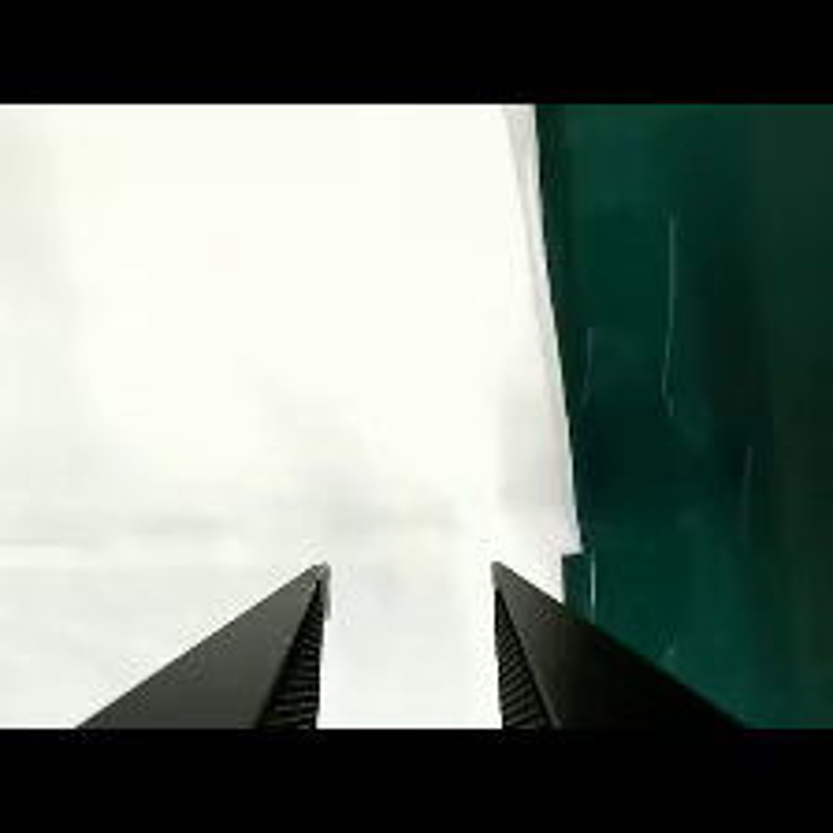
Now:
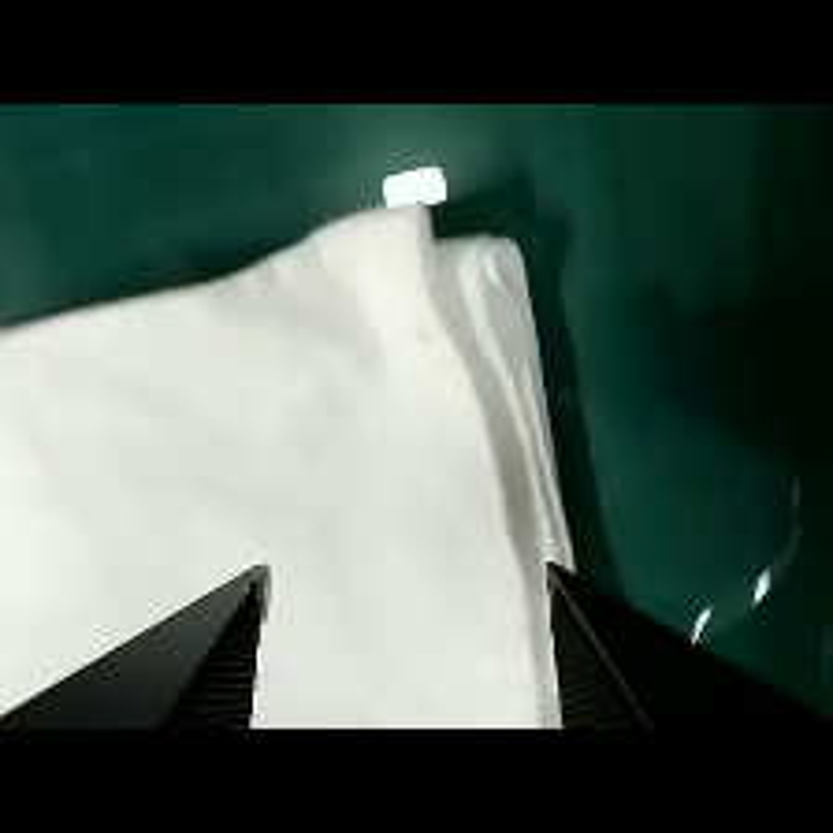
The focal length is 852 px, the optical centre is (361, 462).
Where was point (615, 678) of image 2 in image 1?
on the gripper
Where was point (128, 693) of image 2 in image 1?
on the gripper
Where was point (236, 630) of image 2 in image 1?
on the gripper
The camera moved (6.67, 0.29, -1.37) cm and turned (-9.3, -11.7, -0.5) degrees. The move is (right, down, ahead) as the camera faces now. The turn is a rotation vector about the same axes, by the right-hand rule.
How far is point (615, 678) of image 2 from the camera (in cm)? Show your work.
In image 1: it moves with the camera, so can't triangulate
Estimated depth: about 13.5 cm
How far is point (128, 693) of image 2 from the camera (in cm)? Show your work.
In image 1: it moves with the camera, so can't triangulate
Estimated depth: about 11.1 cm
